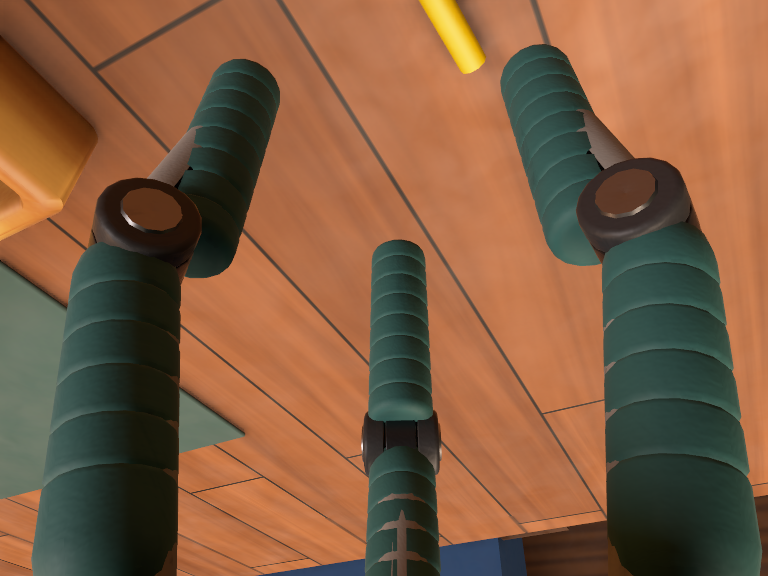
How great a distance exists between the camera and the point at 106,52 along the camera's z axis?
0.855 feet

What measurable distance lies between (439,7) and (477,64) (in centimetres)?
2.9

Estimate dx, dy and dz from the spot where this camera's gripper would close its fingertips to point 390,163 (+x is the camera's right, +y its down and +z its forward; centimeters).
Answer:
(0.1, -3.9, 17.5)

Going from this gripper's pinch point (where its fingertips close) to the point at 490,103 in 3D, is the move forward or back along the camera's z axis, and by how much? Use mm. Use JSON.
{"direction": "forward", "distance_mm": 149}

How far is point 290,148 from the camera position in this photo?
0.297 metres

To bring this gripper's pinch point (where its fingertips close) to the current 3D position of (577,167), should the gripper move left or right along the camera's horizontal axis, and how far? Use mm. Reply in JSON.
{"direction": "right", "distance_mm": 27}

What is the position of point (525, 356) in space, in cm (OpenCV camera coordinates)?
(9.9, 4.8, 42.8)

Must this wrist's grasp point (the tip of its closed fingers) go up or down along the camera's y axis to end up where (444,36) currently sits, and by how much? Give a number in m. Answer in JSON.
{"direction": "up", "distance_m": 0.078}

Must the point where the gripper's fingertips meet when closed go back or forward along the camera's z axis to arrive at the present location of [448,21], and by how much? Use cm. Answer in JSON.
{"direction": "forward", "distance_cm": 10.9}

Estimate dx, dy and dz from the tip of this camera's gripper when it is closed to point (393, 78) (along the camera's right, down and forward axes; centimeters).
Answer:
(0.2, -7.0, 14.0)

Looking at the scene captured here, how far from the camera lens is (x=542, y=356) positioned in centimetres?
42.7

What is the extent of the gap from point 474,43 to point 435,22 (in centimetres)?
1.9

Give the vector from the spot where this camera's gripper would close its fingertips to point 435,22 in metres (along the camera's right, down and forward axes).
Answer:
(0.018, -0.081, 0.111)

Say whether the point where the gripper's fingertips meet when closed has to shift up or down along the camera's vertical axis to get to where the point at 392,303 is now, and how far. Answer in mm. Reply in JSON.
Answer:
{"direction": "down", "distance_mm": 26}

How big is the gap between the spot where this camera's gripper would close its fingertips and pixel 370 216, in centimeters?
20.3

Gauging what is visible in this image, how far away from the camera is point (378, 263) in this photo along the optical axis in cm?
15.2

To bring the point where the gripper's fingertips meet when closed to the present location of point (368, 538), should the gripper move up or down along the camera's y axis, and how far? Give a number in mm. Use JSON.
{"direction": "down", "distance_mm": 70}

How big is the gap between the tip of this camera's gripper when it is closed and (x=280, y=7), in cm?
15.4

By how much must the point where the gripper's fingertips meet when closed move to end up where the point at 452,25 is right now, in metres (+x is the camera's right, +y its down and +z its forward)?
(0.025, -0.080, 0.110)
